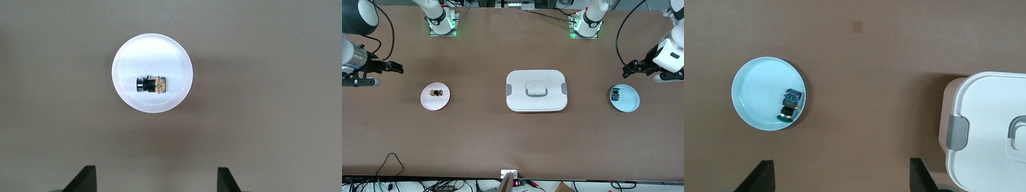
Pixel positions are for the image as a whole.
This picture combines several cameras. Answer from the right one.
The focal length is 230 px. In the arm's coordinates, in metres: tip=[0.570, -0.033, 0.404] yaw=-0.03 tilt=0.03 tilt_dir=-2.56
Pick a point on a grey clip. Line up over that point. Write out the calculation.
Grey clip: pixel (958, 133)
Going straight down, the gripper lands at: (857, 83)
Offset right in the image ≈ 0.191 m
Offset up in the image ≈ -0.076 m
Image right, in the arm's axes = (cos(yaw), sin(yaw)) = (cos(-0.03), sin(-0.03)) = (1.000, -0.030)
Image up, in the arm's axes = (-sin(yaw), cos(yaw)) = (0.030, 1.000)
Move = offset right × image right + offset up × image up = 0.191 × (1.000, -0.030) + (-0.076) × (0.030, 1.000) = (0.189, -0.082) m
New position = tip + move = (0.570, -0.033) + (0.189, -0.082) = (0.759, -0.115) m
Distance to move = √(0.189² + (-0.082)²) = 0.206 m
Lined up before the move (within 0.02 m)? 0.206 ≥ 0.02, so no
